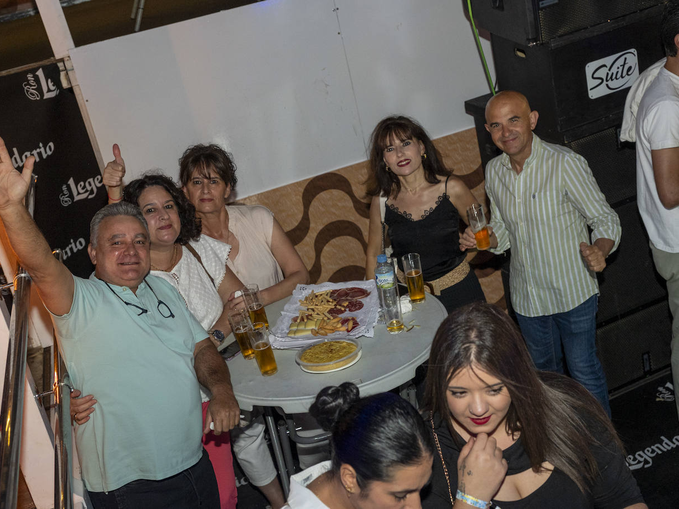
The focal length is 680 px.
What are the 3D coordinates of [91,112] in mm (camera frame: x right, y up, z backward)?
(-1374, 790, -3771)

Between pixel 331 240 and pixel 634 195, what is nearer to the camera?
pixel 634 195

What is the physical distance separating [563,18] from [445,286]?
57.0 inches

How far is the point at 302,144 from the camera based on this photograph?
4.19 metres

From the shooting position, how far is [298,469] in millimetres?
3454

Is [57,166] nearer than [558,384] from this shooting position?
No

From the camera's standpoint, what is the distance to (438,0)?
4222 millimetres

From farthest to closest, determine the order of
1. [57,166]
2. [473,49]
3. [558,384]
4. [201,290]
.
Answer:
[473,49], [57,166], [201,290], [558,384]

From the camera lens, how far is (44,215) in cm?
360

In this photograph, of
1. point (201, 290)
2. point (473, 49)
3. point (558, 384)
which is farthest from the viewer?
point (473, 49)

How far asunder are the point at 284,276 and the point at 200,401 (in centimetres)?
124

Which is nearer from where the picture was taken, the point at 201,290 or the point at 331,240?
the point at 201,290

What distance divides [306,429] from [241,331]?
1.67 ft

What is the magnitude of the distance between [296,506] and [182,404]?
922 mm

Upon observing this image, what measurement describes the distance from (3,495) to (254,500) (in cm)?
242

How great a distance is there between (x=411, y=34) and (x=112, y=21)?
13.7 m

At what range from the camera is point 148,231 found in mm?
2682

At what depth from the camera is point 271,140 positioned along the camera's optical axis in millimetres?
4131

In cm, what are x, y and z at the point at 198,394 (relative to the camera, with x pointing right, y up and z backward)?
(-52, -51, -248)

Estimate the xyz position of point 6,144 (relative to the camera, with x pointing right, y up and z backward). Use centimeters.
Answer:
(-169, 56, -348)

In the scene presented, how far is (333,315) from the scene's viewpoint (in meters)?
2.93

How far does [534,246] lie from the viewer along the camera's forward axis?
313 cm

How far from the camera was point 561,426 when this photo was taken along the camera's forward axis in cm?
183
